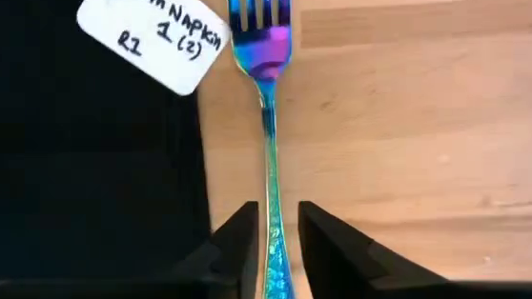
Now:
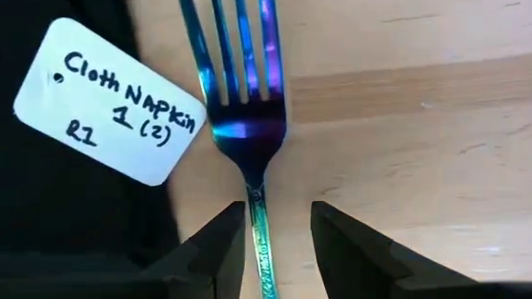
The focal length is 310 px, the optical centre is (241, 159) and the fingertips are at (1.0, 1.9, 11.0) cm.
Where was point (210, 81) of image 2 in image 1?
[234, 9]
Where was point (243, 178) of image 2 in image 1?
[258, 92]
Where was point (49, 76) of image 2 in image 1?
out of view
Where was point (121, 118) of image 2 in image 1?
[163, 32]
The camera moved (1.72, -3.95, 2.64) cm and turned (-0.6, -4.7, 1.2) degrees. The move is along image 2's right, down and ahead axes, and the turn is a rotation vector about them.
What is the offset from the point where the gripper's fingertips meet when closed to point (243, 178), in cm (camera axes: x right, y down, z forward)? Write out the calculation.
Same point in image 1: (258, 92)
Lens distortion: small
With the camera's turn undone = (258, 92) rotated by (0.6, 4.7, -1.2) degrees = (282, 87)
Disparity in y = 87 - 178 = -91 px
Pixels from centre = 87 - 159 = -72 px
Depth = (focal length * move down - pixels from centre * move ahead) / disparity = (310 * (-3.95) - (-72) * 2.64) / (-91) = (-1224.5 - (-190.08)) / (-91) = -1034.42 / (-91) = 11.4 cm
Right of the camera = (x - centre x) * depth / focal length = (243 - 241) * 11.4 / 310 = 0.1 cm
Down from the camera = (y - centre y) * depth / focal length = (178 - 159) * 11.4 / 310 = 0.7 cm
From the fingertips = (right, down, depth) - fingertips = (0.1, 0.7, 11.4) - (1.0, 1.9, 11.0) = (-0.9, -1.2, 0.4) cm
Would the fingertips close on that exact spot? maybe
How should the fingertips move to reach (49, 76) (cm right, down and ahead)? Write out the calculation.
Same point in image 1: out of view, so can't triangulate
Depth by eye ~ 9.5 cm
Right of the camera = (x - centre x) * depth / focal length = (49 - 241) * 9.5 / 310 = -5.9 cm
Down from the camera = (y - centre y) * depth / focal length = (76 - 159) * 9.5 / 310 = -2.5 cm
From the fingertips = (right, down, depth) - fingertips = (-5.9, -2.5, 9.5) - (1.0, 1.9, 11.0) = (-6.9, -4.4, -1.5) cm
Would the fingertips close on that exact spot? no
